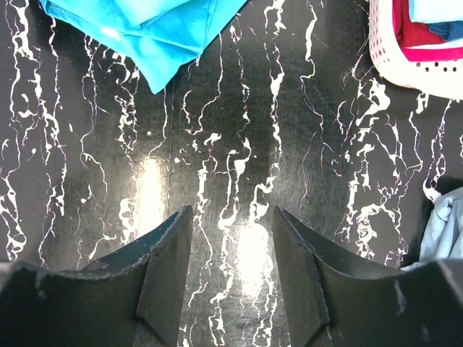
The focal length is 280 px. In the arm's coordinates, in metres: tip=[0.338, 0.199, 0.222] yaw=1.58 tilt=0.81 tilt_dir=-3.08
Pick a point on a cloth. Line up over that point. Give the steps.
Cloth: pixel (163, 34)
Going straight down, the gripper lands at: (243, 182)
Offset right in the image ~ -0.090 m
Offset up in the image ~ 0.173 m
Image right, in the arm's axes = (cos(yaw), sin(yaw)) = (cos(1.58), sin(1.58)) = (-0.009, 1.000)
Image up, in the arm's axes = (-sin(yaw), cos(yaw)) = (-1.000, -0.009)
Move = offset right * image right + offset up * image up = -0.090 * (-0.009, 1.000) + 0.173 * (-1.000, -0.009) = (-0.172, -0.092) m
Goal = tip + move = (0.338, 0.199) + (-0.172, -0.092) = (0.166, 0.107) m
Distance to move = sqrt((-0.172)**2 + (-0.092)**2) = 0.195 m
Lined up to begin with (within 0.02 m)? 0.195 >= 0.02, so no
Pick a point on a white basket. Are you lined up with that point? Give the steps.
White basket: pixel (439, 79)
Going straight down, the gripper lands at: (243, 182)
Offset right in the image ~ 0.181 m
Offset up in the image ~ 0.099 m
Image right, in the arm's axes = (cos(yaw), sin(yaw)) = (cos(1.58), sin(1.58)) = (-0.009, 1.000)
Image up, in the arm's axes = (-sin(yaw), cos(yaw)) = (-1.000, -0.009)
Move = offset right * image right + offset up * image up = 0.181 * (-0.009, 1.000) + 0.099 * (-1.000, -0.009) = (-0.101, 0.180) m
Goal = tip + move = (0.338, 0.199) + (-0.101, 0.180) = (0.237, 0.379) m
Distance to move = sqrt((-0.101)**2 + 0.180**2) = 0.206 m
Lined up (within 0.02 m)? 0.206 >= 0.02, so no
